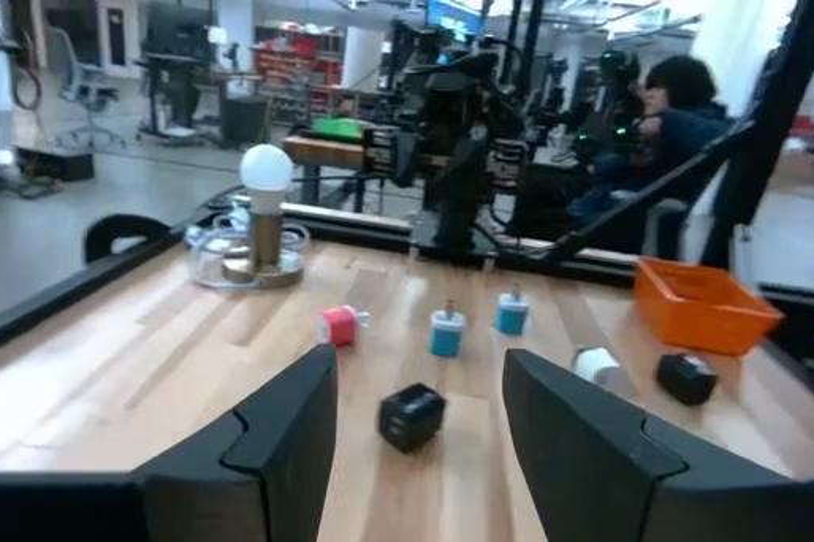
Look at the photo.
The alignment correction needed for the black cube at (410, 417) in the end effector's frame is 1.3 centimetres right and 15.8 centimetres down.
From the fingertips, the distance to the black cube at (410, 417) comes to 27.2 centimetres.
